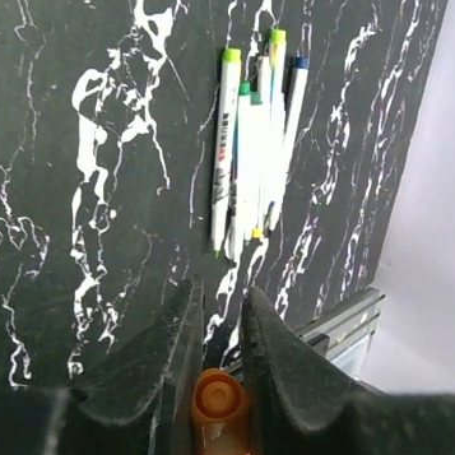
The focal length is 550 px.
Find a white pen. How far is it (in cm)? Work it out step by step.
Pixel: (232, 56)
Edges: (215, 251), (232, 49)
Size in pixels = √((232 - 215)² + (251 - 49)²) = 203 px
Real size ≈ 12.9 cm
Depth = focal length · real size / size in pixels = 550 · 12.9 / 203 = 35.0 cm
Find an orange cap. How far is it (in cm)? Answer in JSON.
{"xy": [221, 400], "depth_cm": 11.5}
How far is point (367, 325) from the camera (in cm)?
76.1
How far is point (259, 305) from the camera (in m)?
0.13
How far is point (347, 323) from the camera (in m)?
0.69
